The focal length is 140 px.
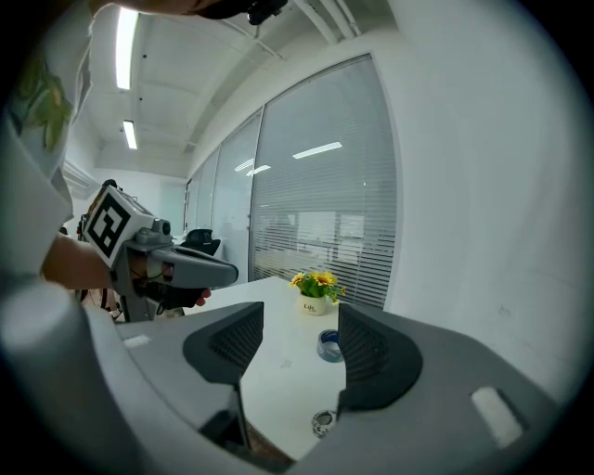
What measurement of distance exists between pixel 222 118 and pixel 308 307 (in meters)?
3.208

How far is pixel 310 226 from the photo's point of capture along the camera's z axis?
0.818m

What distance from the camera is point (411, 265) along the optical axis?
45.9 centimetres

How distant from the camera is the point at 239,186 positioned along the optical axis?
1.339 m

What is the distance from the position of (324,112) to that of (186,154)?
15.629 feet

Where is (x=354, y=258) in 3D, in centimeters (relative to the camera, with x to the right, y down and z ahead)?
(27.2, 11.6, 65.7)

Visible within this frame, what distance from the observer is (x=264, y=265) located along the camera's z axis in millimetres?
1083

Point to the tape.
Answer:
(325,346)

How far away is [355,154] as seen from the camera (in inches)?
24.99

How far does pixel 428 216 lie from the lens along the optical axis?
42.0cm

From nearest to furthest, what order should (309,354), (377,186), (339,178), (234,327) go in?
(234,327)
(309,354)
(377,186)
(339,178)

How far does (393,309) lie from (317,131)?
1.061m

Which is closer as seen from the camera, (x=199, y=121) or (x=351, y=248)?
(x=351, y=248)

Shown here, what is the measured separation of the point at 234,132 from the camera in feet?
5.207

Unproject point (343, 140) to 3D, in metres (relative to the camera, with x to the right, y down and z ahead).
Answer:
(0.250, -0.524, 0.671)

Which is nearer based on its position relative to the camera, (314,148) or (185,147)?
(314,148)

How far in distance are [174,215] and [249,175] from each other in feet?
12.917

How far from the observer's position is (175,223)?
343.7cm
